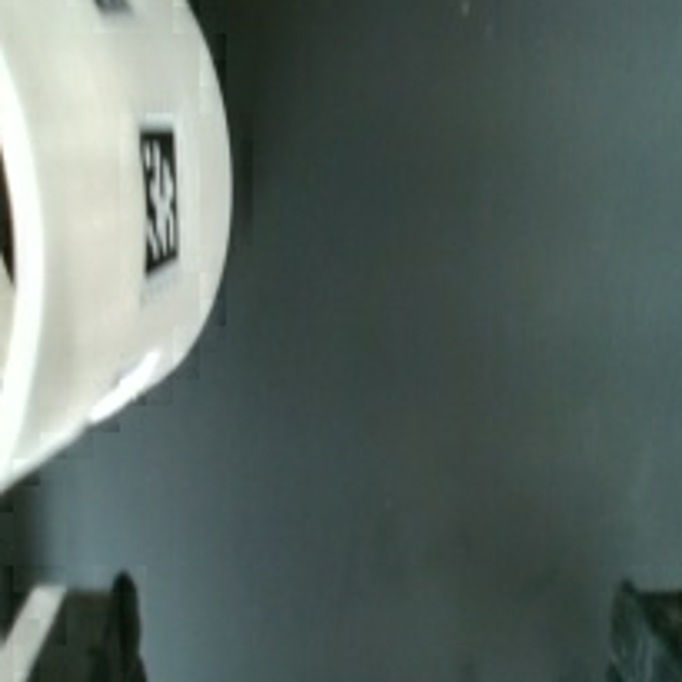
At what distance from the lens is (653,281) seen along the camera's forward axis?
0.631ft

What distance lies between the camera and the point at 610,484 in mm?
202

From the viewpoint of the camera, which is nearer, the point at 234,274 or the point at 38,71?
the point at 38,71

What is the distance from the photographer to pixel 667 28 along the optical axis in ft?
0.596

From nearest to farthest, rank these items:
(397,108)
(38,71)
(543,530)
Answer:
1. (38,71)
2. (397,108)
3. (543,530)

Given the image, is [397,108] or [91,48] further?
[397,108]

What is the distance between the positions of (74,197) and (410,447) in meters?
0.131

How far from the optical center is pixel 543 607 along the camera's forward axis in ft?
0.680

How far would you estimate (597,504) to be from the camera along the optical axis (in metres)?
0.202

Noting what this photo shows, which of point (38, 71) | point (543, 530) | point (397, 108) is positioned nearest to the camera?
point (38, 71)

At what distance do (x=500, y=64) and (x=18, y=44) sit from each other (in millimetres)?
146

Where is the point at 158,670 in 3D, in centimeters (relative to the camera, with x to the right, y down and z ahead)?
(-7.2, 7.3, 20.7)

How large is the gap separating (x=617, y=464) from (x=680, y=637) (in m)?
0.138

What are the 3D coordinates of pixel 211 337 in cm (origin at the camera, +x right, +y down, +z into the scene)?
(-4.7, -0.1, 19.1)

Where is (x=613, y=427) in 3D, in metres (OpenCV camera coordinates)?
(0.102, 0.018, 0.199)

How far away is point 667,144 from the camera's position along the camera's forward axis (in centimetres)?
18.6

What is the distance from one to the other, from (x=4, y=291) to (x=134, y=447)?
5.2 centimetres

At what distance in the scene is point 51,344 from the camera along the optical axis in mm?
94

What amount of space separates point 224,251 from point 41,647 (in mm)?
119

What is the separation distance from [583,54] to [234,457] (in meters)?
0.148

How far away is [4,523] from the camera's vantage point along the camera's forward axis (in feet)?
0.650

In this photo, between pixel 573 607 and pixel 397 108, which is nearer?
pixel 397 108

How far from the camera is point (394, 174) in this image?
7.31 inches
